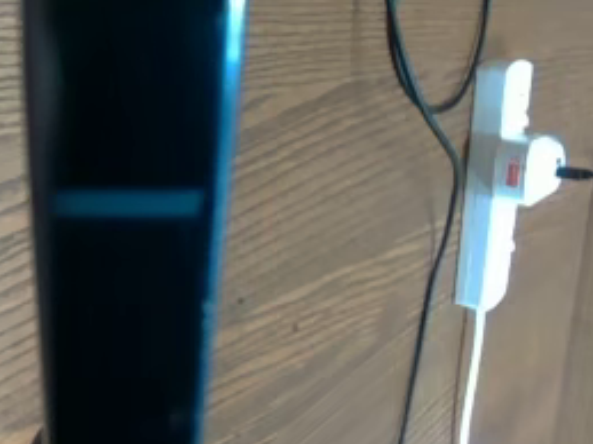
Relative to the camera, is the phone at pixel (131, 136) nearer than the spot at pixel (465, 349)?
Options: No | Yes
Yes
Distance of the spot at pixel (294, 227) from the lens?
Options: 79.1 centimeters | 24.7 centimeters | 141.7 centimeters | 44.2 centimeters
44.2 centimeters
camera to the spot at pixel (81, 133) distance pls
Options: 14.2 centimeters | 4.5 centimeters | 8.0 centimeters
4.5 centimeters
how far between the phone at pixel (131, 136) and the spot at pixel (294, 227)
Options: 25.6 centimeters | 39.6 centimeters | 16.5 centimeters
39.6 centimeters
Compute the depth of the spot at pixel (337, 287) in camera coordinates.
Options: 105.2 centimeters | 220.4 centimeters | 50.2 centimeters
50.2 centimeters
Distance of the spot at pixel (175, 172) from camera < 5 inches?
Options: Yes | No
Yes
